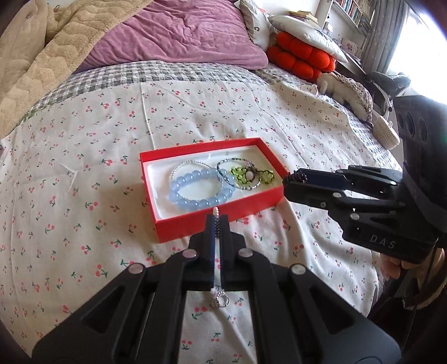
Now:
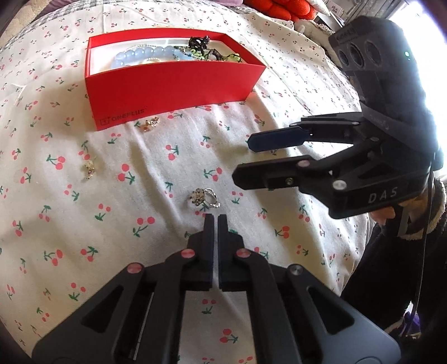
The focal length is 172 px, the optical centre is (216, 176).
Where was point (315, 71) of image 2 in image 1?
[340, 140]
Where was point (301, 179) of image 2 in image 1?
moved
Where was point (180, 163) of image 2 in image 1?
hidden
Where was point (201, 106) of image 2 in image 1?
[240, 219]
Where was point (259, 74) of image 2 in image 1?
hidden
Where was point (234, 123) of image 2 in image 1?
[266, 232]
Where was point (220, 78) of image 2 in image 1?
[256, 202]
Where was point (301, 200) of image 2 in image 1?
hidden
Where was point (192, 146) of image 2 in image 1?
hidden
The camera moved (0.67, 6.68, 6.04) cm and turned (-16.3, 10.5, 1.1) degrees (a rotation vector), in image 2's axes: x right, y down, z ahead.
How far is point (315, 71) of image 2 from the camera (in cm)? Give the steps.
In image 1: (340, 140)
Lens distortion: too large to triangulate
Depth by eye ≈ 36.3 cm
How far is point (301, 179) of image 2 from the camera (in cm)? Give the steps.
In image 1: it moved, so can't triangulate
Depth by eye ≈ 9.0 cm
